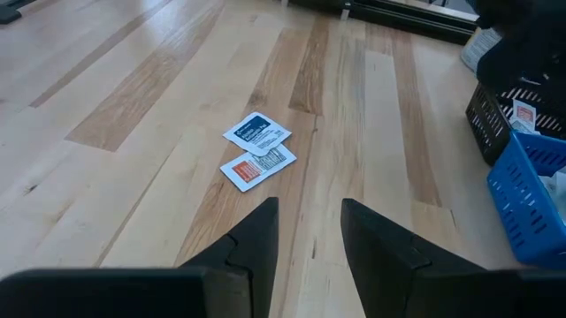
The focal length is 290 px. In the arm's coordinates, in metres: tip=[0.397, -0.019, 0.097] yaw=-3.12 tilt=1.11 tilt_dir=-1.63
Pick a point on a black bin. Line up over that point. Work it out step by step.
Black bin: at (490, 107)
Where the gripper would land: (272, 298)
Error right in the picture ≈ 0.226 m
Error up in the picture ≈ 0.189 m
Picture right, in the arm's axes = (cos(yaw), sin(yaw)) = (cos(-3.12), sin(-3.12)) = (-1.000, -0.022)
Picture up, in the arm's axes = (-sin(yaw), cos(yaw)) = (0.022, -1.000)
Move = error right × picture right + error up × picture up = 0.226 × (-1.000, -0.022) + 0.189 × (0.022, -1.000) = (-0.222, -0.194) m
Target = tip + move = (0.397, -0.019) + (-0.222, -0.194) = (0.175, -0.213) m
Length of the move = √((-0.222)² + (-0.194)²) = 0.295 m
Lined up before the move (within 0.02 m)? 0.295 ≥ 0.02, so no
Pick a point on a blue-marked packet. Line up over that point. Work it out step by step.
Blue-marked packet: at (258, 133)
Where the gripper would land: (272, 298)
Error right in the picture ≈ -0.018 m
Error up in the picture ≈ 0.151 m
Picture right, in the arm's axes = (cos(yaw), sin(yaw)) = (cos(-3.12), sin(-3.12)) = (-1.000, -0.022)
Picture up, in the arm's axes = (-sin(yaw), cos(yaw)) = (0.022, -1.000)
Move = error right × picture right + error up × picture up = -0.018 × (-1.000, -0.022) + 0.151 × (0.022, -1.000) = (0.021, -0.151) m
Target = tip + move = (0.397, -0.019) + (0.021, -0.151) = (0.418, -0.170) m
Length of the move = √(0.021² + (-0.151)²) = 0.152 m
Lined up before the move (within 0.02 m)? 0.152 ≥ 0.02, so no
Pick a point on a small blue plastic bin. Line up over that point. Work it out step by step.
Small blue plastic bin: at (511, 193)
Where the gripper would land: (272, 298)
Error right in the picture ≈ 0.204 m
Error up in the picture ≈ 0.086 m
Picture right, in the arm's axes = (cos(yaw), sin(yaw)) = (cos(-3.12), sin(-3.12)) = (-1.000, -0.022)
Picture up, in the arm's axes = (-sin(yaw), cos(yaw)) = (0.022, -1.000)
Move = error right × picture right + error up × picture up = 0.204 × (-1.000, -0.022) + 0.086 × (0.022, -1.000) = (-0.202, -0.090) m
Target = tip + move = (0.397, -0.019) + (-0.202, -0.090) = (0.195, -0.109) m
Length of the move = √((-0.202)² + (-0.090)²) = 0.221 m
Lined up before the move (within 0.02 m)? 0.221 ≥ 0.02, so no
